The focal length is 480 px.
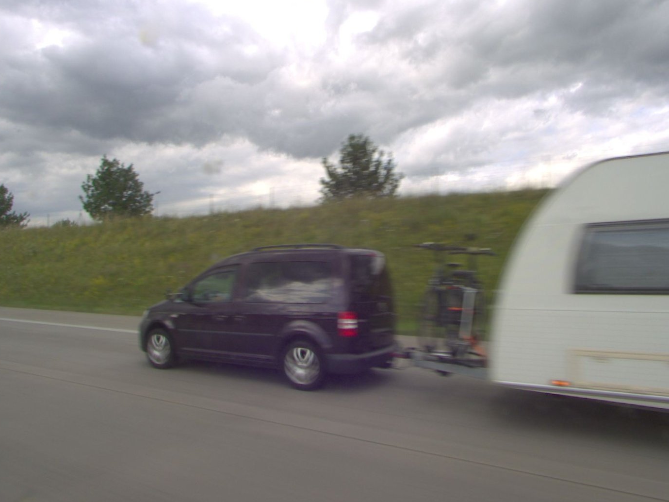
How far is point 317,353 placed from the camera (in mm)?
5867

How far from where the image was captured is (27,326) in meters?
12.8

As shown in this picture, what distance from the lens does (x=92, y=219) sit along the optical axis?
1538 inches

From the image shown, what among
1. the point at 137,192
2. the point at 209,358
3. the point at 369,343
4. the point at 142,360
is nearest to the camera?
the point at 369,343

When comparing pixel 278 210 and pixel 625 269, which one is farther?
pixel 278 210

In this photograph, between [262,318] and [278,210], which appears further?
[278,210]

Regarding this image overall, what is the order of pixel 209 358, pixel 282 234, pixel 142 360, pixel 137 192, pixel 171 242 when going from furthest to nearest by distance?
pixel 137 192 → pixel 171 242 → pixel 282 234 → pixel 142 360 → pixel 209 358

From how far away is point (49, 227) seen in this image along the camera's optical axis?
4151 centimetres

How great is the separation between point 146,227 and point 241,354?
94.3 feet

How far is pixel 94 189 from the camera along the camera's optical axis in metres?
44.3

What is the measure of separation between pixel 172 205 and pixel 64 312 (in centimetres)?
1792

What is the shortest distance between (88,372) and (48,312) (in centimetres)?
1183

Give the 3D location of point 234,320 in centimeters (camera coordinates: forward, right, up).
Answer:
(655, -139, -92)

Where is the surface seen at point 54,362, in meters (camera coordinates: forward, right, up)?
(7.76, -4.64, -1.77)

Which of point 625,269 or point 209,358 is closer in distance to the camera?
point 625,269

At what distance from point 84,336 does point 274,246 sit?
12.7m

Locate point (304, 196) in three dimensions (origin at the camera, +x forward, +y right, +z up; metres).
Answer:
(28.36, -1.80, 3.09)

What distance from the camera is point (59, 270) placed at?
2818cm

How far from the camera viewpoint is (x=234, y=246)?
25.0 meters

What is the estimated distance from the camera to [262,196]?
30.0 meters

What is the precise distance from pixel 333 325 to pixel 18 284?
94.3ft

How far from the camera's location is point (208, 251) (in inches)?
990

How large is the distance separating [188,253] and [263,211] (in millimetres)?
5275
